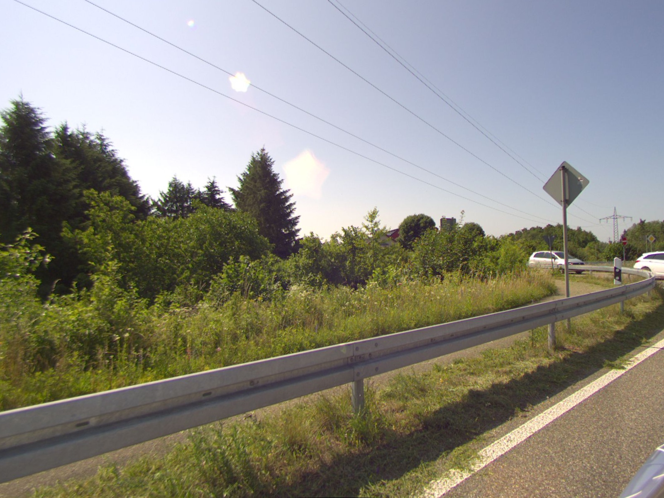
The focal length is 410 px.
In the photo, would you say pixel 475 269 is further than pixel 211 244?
No

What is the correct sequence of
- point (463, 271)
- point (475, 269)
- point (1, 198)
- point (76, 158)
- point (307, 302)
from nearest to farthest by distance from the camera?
point (307, 302) → point (463, 271) → point (475, 269) → point (1, 198) → point (76, 158)

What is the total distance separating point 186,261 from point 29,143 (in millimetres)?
12803

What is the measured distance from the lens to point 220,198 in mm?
66163

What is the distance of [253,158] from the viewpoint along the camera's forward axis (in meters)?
43.1

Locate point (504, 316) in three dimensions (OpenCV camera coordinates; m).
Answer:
(4.43, 1.66, 10.47)

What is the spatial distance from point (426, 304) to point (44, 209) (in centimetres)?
2487

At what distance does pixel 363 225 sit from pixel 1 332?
1926cm

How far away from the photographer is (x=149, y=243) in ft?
78.1

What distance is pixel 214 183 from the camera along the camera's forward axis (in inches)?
2626

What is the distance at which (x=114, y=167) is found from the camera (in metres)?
41.5

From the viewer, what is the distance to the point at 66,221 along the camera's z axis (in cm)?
2585

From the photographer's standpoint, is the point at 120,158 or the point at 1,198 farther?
the point at 120,158

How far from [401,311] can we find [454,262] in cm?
1030

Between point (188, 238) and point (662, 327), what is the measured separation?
2181 centimetres

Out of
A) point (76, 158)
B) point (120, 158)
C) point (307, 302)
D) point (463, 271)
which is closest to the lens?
point (307, 302)

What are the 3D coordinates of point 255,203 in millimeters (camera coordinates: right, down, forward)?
(-7631, -4423, 41571)

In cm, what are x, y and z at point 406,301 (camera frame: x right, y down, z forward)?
(176, 118, 971)

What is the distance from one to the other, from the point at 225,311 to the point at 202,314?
1224 mm

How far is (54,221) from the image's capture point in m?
26.1

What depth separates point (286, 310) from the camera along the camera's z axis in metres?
8.21

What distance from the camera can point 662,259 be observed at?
69.1 ft

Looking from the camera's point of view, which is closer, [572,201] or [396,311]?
[572,201]
